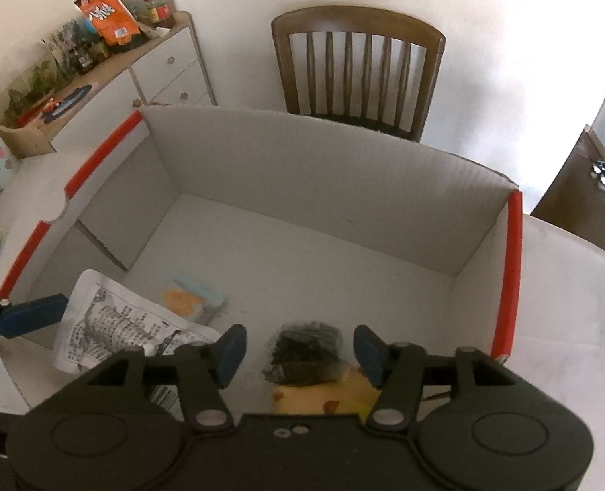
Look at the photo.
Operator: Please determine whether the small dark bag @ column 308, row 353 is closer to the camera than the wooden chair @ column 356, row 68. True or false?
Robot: True
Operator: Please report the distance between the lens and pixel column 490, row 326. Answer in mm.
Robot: 109 mm
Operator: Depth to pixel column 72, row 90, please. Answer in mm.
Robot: 525 mm
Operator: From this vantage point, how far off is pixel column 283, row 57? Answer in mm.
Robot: 724 mm
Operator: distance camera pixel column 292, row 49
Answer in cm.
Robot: 72.1 cm
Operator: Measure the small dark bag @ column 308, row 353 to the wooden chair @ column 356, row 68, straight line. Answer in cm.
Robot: 83.5 cm
